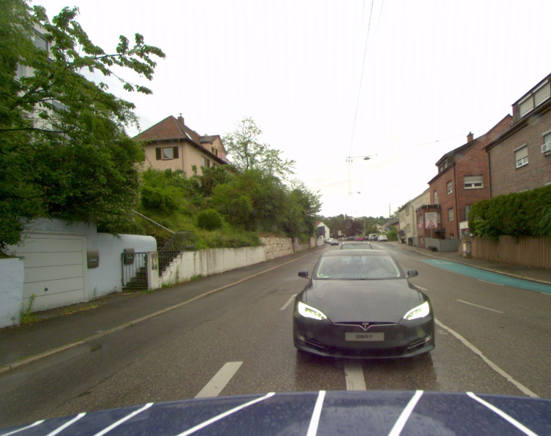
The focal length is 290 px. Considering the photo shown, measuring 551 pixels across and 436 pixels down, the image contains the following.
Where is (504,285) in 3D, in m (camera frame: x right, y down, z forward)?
(8.70, 2.52, 9.45)

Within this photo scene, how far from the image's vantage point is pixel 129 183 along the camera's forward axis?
35.2 ft

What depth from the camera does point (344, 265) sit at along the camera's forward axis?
5.10 metres

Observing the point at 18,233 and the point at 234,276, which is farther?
the point at 234,276

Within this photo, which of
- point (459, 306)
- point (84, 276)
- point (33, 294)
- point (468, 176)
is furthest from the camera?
point (468, 176)

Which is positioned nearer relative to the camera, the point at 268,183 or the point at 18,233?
the point at 18,233

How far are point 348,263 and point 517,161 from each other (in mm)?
19355

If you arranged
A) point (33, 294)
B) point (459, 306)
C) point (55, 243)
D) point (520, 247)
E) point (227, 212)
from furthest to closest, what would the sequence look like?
point (227, 212) > point (520, 247) > point (55, 243) > point (33, 294) > point (459, 306)

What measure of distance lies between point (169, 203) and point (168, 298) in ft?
21.9

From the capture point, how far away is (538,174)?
14967 mm

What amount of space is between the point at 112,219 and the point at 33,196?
279 centimetres

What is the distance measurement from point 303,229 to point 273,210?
47.2 feet

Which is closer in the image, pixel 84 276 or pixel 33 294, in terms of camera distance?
pixel 33 294

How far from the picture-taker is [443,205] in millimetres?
30454

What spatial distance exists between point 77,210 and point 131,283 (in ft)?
11.6

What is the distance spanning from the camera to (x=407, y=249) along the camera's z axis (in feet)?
110

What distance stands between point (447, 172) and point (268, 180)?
19.1 m

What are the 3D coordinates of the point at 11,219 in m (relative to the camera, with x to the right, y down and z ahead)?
(-5.35, 0.09, 7.03)

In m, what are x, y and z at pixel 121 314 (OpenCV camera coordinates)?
(-4.10, 2.68, 8.51)

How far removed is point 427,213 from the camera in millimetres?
27519

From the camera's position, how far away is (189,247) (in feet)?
49.5

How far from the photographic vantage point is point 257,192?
26.9 meters

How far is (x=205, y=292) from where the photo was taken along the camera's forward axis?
11337 mm
